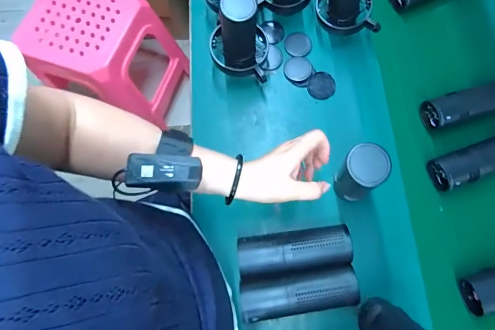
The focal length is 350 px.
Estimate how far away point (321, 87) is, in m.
0.621
